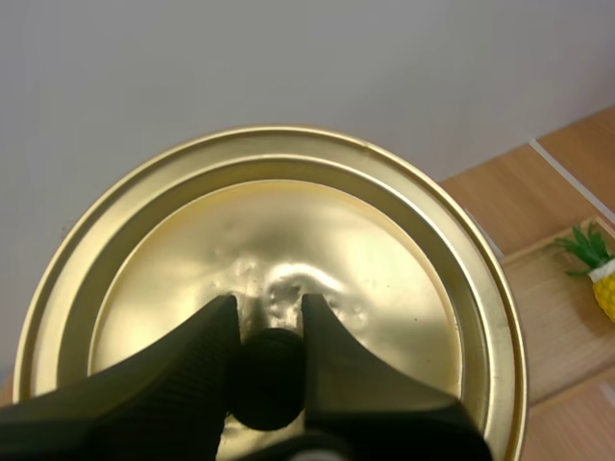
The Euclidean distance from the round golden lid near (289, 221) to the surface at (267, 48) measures 180 mm.
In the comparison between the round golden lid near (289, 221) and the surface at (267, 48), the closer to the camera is the round golden lid near (289, 221).
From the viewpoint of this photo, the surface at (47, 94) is 235 mm away.
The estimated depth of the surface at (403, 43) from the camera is 323 mm.
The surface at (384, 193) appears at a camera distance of 151 mm.
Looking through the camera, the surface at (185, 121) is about 295 mm away.
